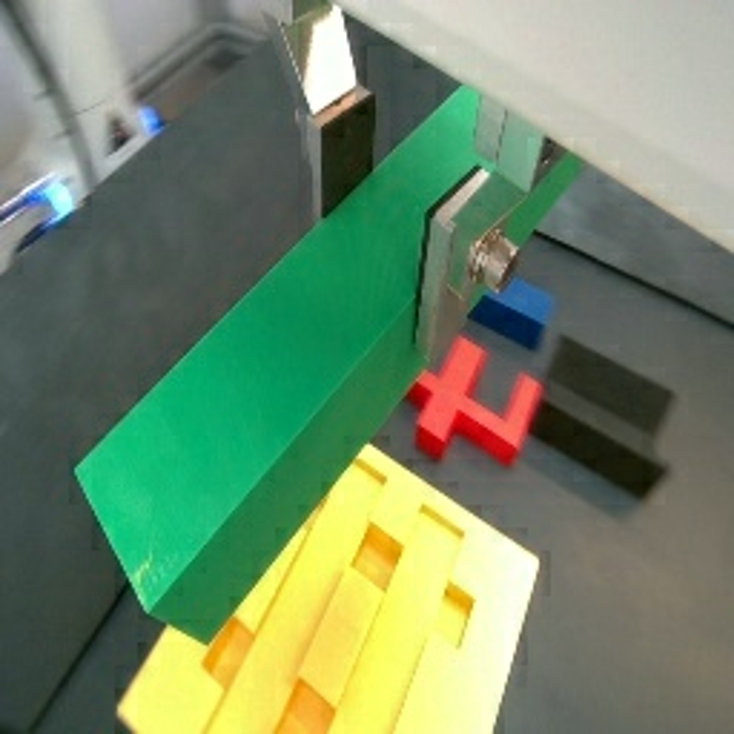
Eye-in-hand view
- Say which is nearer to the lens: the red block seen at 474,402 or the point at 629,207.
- The red block seen at 474,402
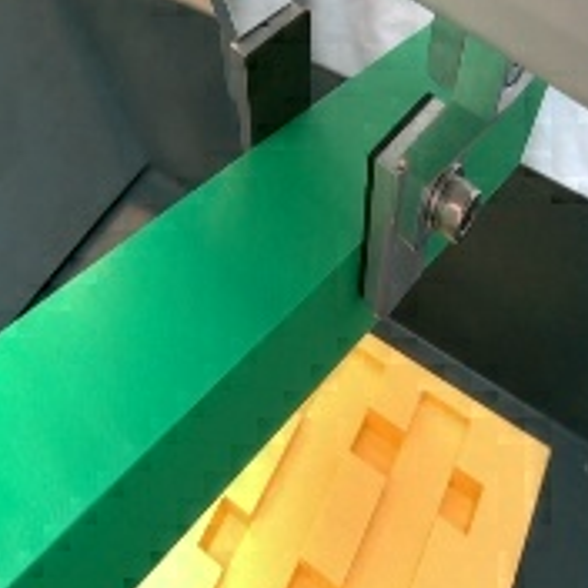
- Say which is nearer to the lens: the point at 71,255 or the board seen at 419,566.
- The board seen at 419,566
